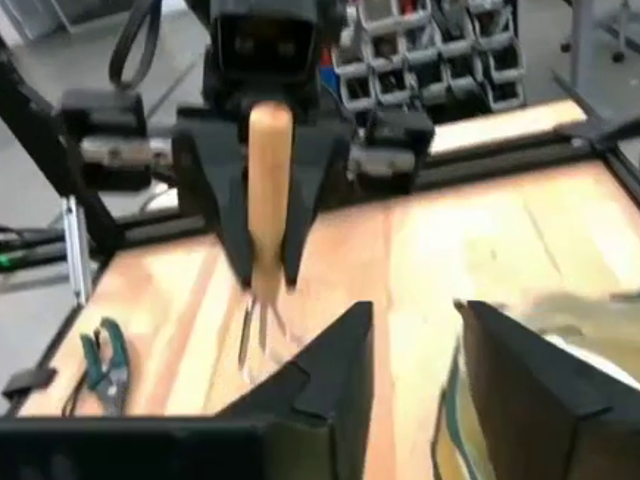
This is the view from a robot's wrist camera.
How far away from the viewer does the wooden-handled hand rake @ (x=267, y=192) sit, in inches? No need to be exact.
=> around 8in
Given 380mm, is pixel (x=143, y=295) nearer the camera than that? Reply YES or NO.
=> NO
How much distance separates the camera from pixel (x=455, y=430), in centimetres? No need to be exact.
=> around 24cm
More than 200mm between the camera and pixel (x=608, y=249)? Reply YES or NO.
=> YES
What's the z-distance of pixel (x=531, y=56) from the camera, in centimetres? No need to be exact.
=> around 297cm
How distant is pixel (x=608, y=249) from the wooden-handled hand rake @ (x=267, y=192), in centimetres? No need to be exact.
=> around 44cm
